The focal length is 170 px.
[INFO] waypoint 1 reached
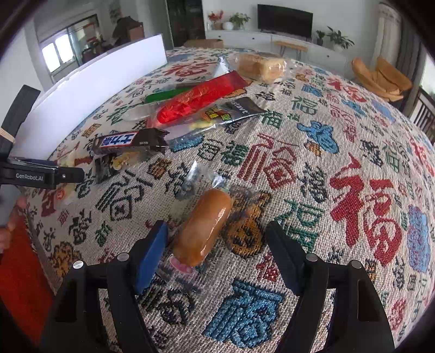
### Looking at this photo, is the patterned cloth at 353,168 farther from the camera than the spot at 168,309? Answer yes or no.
Yes

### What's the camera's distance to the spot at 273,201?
5.2 inches

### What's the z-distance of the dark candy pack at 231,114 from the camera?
7.2 inches

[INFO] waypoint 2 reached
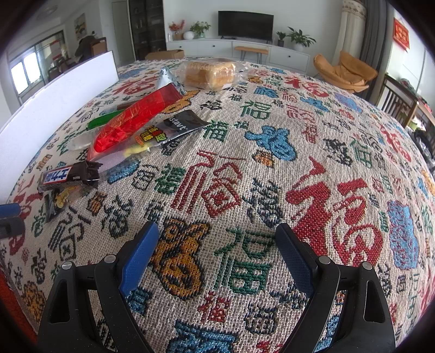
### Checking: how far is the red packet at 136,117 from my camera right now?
5.9 inches

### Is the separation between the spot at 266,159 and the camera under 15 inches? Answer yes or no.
Yes

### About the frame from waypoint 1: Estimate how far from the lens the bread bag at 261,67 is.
9.2 inches

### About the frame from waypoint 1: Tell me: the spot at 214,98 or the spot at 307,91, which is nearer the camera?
The spot at 214,98

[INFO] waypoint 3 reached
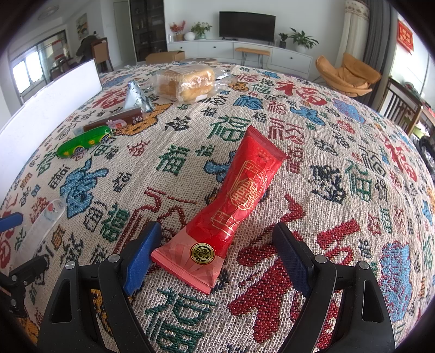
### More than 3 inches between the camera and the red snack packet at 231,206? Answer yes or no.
Yes

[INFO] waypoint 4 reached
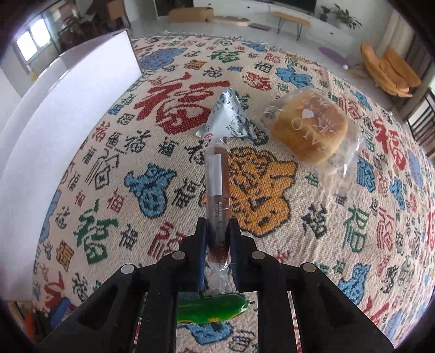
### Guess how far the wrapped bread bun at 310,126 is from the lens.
5.2 inches

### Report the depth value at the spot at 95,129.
7.8 inches

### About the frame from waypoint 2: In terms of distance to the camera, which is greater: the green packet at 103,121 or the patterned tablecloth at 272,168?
The green packet

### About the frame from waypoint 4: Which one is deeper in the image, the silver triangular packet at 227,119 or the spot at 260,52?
The spot at 260,52

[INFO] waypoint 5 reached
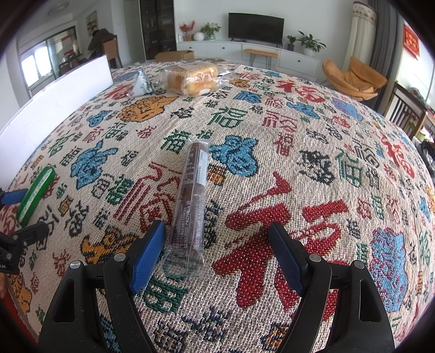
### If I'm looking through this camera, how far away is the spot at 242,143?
7.0 inches

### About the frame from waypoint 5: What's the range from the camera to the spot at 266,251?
4.2 inches

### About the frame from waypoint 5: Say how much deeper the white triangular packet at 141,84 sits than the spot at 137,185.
4.6 inches

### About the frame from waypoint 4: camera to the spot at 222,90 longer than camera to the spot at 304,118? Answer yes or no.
Yes

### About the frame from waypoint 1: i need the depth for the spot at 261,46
76.8 inches

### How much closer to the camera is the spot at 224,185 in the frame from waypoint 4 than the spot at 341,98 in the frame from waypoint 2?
7.3 inches

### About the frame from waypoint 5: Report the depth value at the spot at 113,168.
6.2 inches

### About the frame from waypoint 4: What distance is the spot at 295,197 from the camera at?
6.1 inches

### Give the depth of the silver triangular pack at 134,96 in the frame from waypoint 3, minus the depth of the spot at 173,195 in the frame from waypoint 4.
1.7 inches

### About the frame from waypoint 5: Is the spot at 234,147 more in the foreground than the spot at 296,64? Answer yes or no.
Yes

